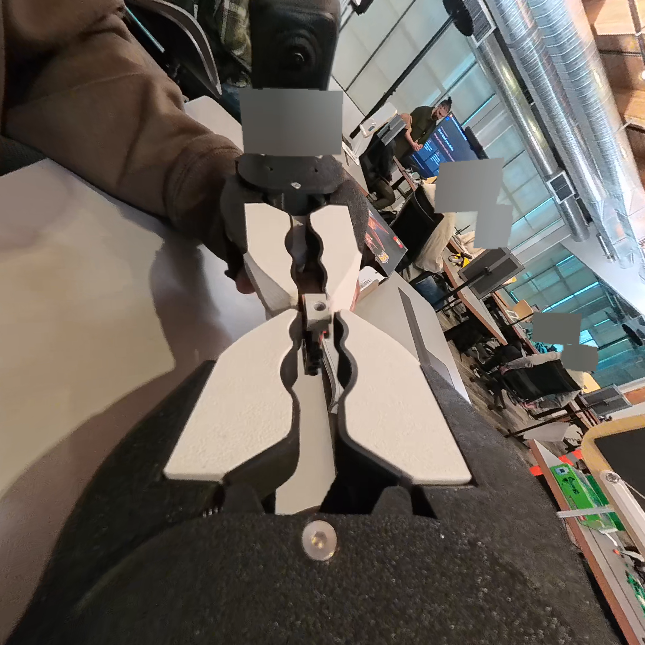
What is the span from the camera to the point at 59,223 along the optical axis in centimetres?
22.4

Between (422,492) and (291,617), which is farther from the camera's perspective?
(422,492)

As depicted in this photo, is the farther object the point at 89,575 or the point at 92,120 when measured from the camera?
the point at 92,120

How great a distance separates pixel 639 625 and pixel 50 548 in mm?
1864

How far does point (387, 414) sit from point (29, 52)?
0.341m

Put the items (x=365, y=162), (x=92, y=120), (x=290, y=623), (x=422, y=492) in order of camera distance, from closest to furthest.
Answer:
(x=290, y=623)
(x=422, y=492)
(x=92, y=120)
(x=365, y=162)

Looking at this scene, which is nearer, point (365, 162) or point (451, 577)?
point (451, 577)

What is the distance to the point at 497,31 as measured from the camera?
437.1cm

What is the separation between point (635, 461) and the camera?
387 mm

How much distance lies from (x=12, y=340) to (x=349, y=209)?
8.27 inches

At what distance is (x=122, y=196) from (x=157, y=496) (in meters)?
0.305

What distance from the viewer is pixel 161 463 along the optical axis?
64mm

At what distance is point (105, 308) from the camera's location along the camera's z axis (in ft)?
0.696

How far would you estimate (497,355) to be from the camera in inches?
162.35

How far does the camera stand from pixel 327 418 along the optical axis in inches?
12.24

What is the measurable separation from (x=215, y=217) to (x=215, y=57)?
6.122 feet

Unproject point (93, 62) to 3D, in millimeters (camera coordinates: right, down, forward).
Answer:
(-183, -206, 242)

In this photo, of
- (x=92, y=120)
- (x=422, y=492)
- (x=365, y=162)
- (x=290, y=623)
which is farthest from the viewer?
(x=365, y=162)

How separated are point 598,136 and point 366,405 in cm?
601.9

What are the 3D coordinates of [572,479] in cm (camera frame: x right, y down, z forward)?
(110.8, 69.6, 131.1)

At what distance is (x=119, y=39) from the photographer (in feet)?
0.848

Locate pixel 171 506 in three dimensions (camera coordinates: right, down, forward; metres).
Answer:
(-0.029, 0.036, 0.056)

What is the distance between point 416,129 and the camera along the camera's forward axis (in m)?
4.144
